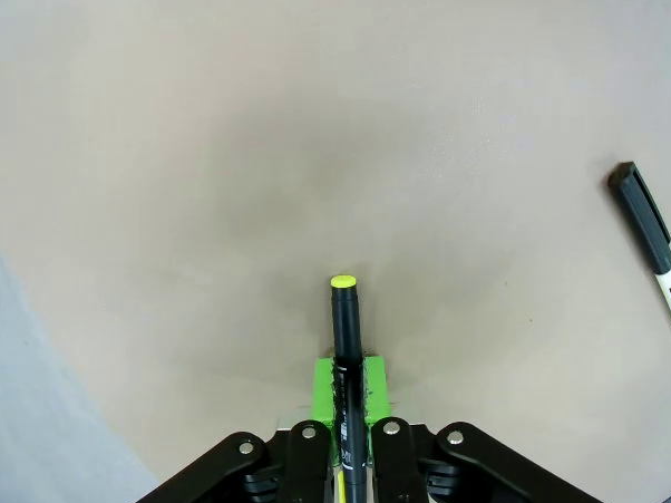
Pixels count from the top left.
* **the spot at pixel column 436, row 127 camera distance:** 5.2 in.
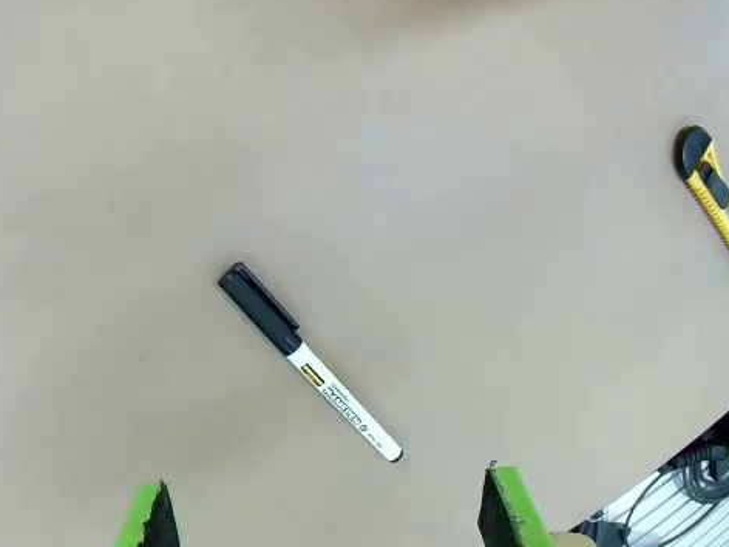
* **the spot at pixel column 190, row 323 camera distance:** 10.4 in.
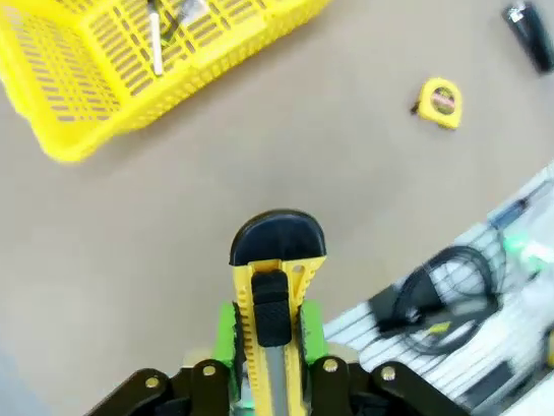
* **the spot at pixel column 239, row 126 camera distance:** 17.6 in.
